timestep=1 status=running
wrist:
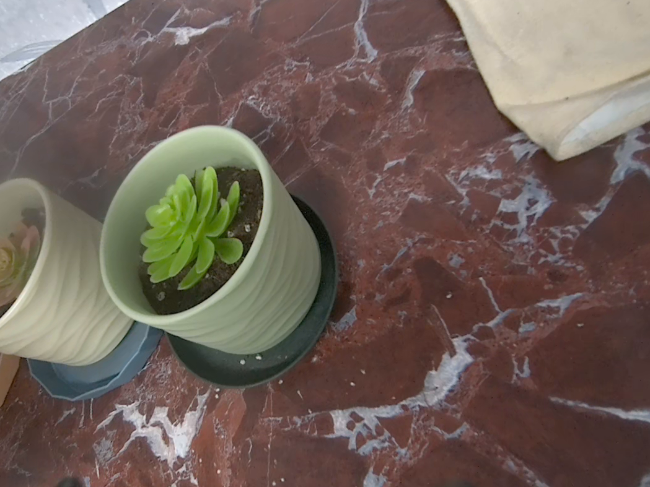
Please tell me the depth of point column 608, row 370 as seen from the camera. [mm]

It's roughly 218 mm from the lens.

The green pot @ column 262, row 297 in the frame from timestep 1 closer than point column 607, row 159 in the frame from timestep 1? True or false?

true

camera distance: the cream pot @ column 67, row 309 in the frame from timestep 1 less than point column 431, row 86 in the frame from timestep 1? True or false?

true

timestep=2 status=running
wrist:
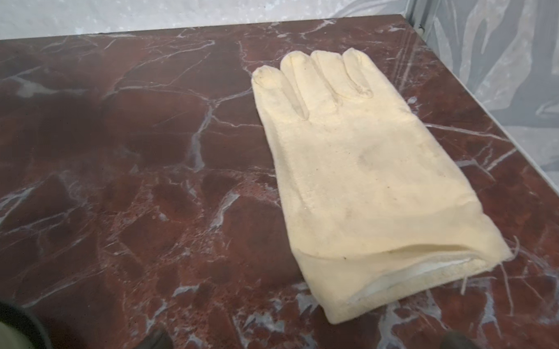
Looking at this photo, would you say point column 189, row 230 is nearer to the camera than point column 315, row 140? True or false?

true

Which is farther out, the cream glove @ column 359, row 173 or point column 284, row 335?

The cream glove @ column 359, row 173 is the more distant one.

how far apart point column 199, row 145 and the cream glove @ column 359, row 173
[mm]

Approximately 135 mm.

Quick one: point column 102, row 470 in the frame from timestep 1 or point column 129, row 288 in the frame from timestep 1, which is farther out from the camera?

Point column 102, row 470 in the frame from timestep 1 is further.

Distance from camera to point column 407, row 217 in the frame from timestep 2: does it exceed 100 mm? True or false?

true

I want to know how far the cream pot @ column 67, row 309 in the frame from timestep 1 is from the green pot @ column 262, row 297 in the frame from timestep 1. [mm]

Estimated: 132 mm.

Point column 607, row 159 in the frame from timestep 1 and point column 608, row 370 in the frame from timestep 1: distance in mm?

About 106 mm, straight-line.

